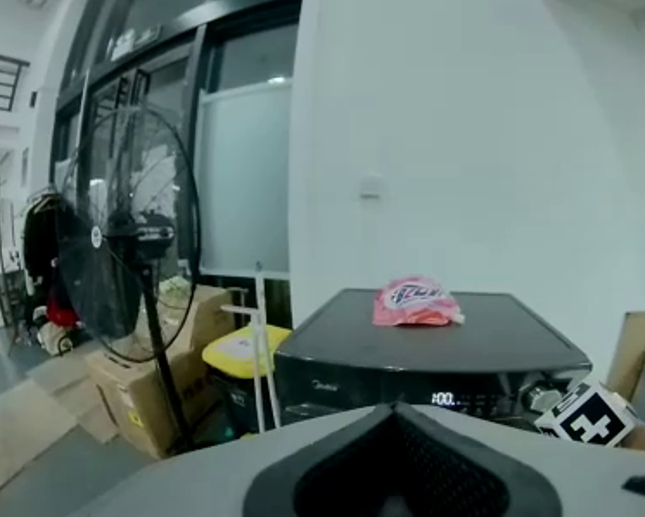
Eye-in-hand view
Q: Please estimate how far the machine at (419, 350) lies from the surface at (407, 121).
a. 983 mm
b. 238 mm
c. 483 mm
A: a.
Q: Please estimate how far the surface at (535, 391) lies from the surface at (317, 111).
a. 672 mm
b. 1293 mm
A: b.
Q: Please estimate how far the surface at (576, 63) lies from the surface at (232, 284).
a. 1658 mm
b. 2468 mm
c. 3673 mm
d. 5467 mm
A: b.
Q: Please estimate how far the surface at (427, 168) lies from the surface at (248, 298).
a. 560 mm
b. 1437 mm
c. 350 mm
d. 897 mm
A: b.
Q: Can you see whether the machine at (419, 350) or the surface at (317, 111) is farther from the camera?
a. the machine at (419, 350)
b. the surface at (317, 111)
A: b.
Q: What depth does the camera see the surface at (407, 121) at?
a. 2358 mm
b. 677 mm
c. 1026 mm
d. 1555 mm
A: c.
